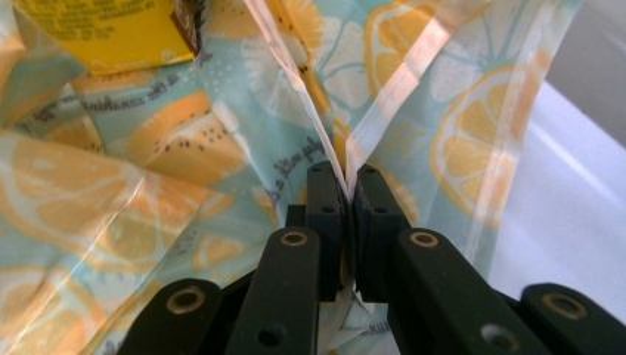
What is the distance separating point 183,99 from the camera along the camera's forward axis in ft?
0.338

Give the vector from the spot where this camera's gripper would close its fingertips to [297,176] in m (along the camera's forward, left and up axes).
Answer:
(-0.015, 0.013, 0.007)

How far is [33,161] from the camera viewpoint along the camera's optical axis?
78mm

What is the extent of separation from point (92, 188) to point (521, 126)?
124mm

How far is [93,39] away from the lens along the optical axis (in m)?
0.100

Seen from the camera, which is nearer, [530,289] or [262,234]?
[530,289]

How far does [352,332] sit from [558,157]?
0.326 feet

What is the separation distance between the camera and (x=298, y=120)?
98mm

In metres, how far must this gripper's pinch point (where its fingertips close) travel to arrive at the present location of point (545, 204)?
0.074

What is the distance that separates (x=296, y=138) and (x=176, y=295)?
56 millimetres

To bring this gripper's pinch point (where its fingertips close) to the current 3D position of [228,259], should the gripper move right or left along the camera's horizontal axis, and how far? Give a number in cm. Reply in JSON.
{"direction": "left", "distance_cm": 3.3}

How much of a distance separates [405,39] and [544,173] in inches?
2.79

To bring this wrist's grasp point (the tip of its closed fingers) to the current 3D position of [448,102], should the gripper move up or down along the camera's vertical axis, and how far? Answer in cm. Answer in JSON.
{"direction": "up", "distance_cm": 3.0}

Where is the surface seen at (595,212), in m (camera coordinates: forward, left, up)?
(0.112, -0.100, -0.012)

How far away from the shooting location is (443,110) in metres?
0.102

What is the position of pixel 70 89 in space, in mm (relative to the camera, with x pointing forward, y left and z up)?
(109, 83, 30)

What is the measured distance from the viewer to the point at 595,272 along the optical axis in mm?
107

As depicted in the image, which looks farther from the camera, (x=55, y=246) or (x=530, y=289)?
(x=55, y=246)

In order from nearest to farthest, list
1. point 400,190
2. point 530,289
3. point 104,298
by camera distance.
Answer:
point 530,289 < point 104,298 < point 400,190

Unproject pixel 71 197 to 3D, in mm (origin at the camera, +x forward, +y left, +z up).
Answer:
(80, 61, -5)

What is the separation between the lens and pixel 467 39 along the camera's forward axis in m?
0.104

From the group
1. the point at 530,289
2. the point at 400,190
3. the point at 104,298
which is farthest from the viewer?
the point at 400,190

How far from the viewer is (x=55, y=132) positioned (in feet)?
0.341

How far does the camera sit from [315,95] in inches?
3.95

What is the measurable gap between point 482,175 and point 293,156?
0.057m
